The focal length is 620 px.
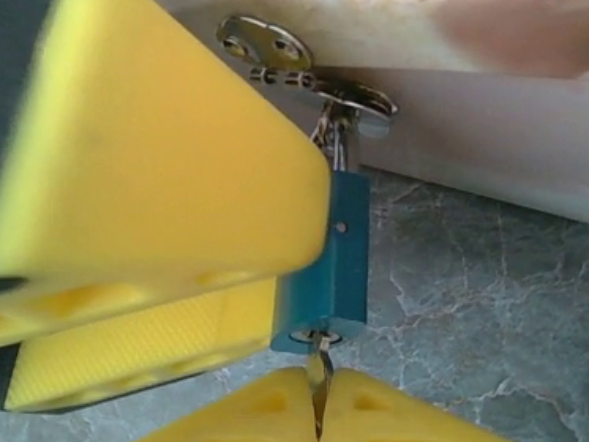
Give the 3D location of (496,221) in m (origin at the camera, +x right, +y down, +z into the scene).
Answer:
(0.049, 0.000, 0.149)

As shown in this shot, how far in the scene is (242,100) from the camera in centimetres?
7.1

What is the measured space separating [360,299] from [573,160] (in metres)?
0.045

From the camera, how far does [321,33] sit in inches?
3.62

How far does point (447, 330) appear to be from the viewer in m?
0.148

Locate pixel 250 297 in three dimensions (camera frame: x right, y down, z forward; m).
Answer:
(-0.008, 0.014, 0.115)

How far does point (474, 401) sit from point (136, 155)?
0.106 metres

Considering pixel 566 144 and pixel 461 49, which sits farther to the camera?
pixel 566 144

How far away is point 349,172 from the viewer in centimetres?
9.7

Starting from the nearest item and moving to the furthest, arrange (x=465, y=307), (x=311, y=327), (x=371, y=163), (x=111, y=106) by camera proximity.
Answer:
(x=111, y=106) → (x=311, y=327) → (x=465, y=307) → (x=371, y=163)

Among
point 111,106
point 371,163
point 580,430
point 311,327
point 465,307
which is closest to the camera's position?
point 111,106

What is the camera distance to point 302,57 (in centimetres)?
10.1

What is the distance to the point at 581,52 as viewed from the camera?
6.5cm

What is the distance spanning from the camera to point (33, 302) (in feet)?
0.211

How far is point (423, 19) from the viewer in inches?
2.95

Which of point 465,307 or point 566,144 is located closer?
point 566,144

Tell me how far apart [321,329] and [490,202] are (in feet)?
0.254

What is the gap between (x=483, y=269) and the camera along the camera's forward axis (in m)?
0.147

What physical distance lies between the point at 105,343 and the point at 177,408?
0.306 ft

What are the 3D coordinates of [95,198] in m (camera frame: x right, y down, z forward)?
(-0.018, -0.002, 0.056)

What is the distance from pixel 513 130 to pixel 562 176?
17 mm

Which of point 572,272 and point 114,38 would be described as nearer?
point 114,38

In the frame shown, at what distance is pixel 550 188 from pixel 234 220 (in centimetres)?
7.7
